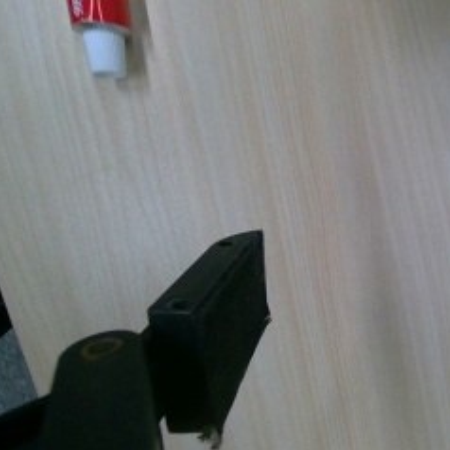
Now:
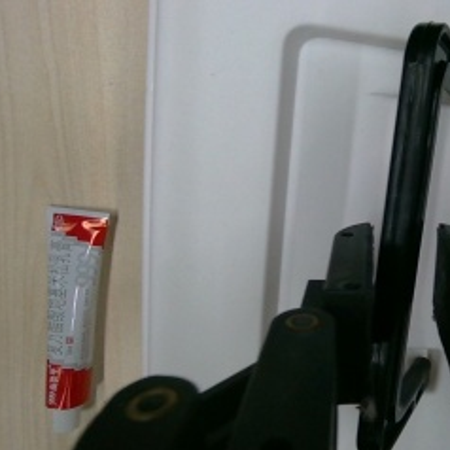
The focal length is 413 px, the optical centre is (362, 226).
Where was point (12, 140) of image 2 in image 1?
out of view
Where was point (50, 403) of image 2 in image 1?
[77, 14]
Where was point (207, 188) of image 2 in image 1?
out of view
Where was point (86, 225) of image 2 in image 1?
out of view
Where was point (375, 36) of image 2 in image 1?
out of view
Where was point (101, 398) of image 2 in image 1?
[150, 55]
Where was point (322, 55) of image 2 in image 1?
out of view
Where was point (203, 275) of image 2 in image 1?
out of view
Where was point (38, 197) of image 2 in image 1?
out of view
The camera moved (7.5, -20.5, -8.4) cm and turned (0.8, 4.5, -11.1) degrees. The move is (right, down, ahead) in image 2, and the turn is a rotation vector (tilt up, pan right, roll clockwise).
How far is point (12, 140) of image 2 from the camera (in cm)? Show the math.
In image 1: out of view, so can't triangulate
Depth ≈ 22.7 cm
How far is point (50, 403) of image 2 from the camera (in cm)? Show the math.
In image 1: (77, 14)
Lens distortion: small
Corrected for the turn = (77, 14) rotated by (-0.8, -4.5, 11.1) degrees = (78, -47)
Parallax in y = -47 - 403 = -450 px
Pixels from centre = -47 - 226 = -273 px
Depth = (focal length × move down - pixels from centre × move ahead) / parallax = (413 × (-20.5) - (-273) × (-8.4)) / (-450) = (-8466.5 - 2293.2) / (-450) = -10759.7 / (-450) = 23.9 cm
